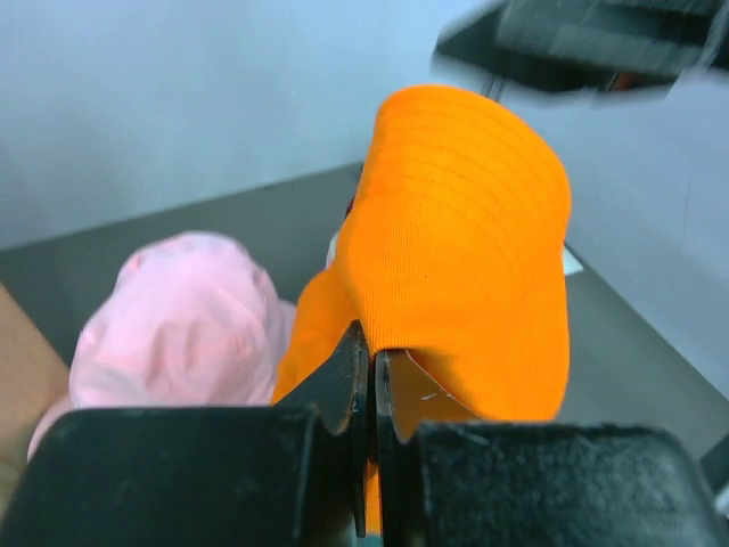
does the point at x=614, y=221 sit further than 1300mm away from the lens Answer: no
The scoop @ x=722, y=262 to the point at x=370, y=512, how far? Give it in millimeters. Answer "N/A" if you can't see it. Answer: N/A
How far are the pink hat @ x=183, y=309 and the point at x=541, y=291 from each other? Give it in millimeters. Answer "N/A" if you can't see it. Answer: 266mm
